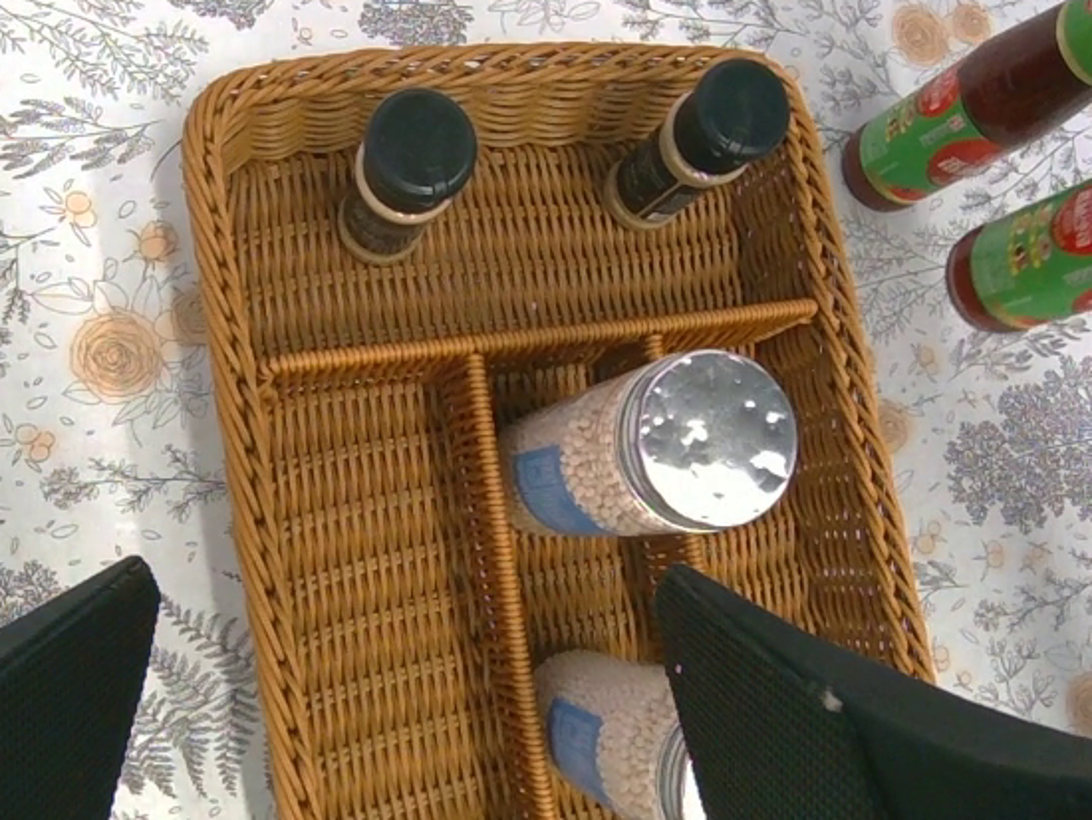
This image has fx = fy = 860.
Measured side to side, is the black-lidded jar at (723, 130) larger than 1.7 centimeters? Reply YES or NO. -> YES
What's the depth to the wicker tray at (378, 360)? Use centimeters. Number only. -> 34.3
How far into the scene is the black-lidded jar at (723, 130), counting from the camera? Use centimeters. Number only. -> 32.9
